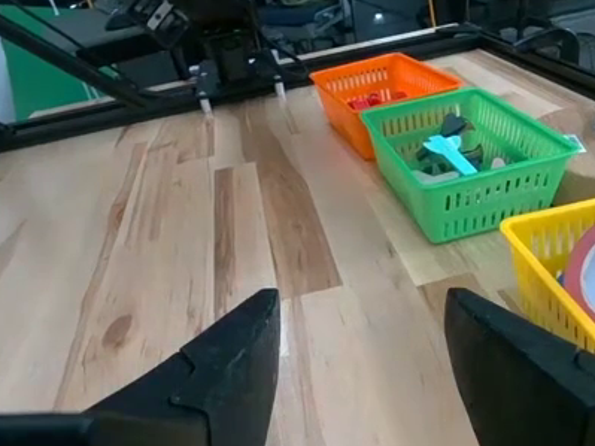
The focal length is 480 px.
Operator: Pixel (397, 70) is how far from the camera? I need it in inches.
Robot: Approximately 22.0in.
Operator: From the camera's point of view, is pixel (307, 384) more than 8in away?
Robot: yep
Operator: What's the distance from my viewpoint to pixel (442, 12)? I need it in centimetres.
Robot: It's roughly 346.5cm from the lens.
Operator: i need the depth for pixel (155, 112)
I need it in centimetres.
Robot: It's about 69.7cm away.
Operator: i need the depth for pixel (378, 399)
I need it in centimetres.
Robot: Somewhere near 24.5cm.
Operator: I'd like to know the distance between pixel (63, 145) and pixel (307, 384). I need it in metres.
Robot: approx 0.550m
